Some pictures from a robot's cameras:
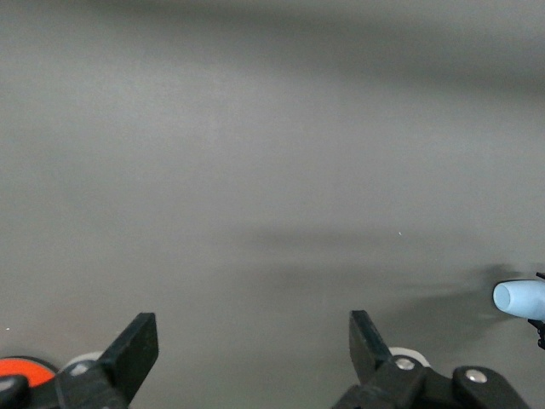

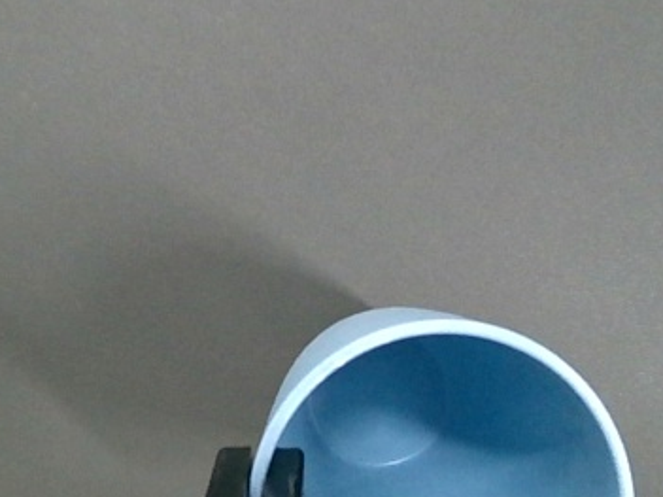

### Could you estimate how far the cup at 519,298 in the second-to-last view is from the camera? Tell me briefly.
About 23.9 in from the camera.

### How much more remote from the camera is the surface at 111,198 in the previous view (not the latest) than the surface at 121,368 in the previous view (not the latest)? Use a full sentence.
The surface at 111,198 in the previous view (not the latest) is farther by 17.2 in.

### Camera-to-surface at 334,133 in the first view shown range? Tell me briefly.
About 22.6 in from the camera.

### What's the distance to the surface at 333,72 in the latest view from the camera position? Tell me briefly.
Its depth is about 10.4 in.

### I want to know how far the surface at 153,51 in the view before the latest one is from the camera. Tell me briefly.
20.6 in.

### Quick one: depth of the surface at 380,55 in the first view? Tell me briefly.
It's 22.0 in away.

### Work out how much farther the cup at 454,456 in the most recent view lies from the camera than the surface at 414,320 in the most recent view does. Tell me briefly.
Roughly 2.6 in.

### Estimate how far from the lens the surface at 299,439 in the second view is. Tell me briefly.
About 9.3 in.

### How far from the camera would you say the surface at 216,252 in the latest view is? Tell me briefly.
It's about 10.4 in away.

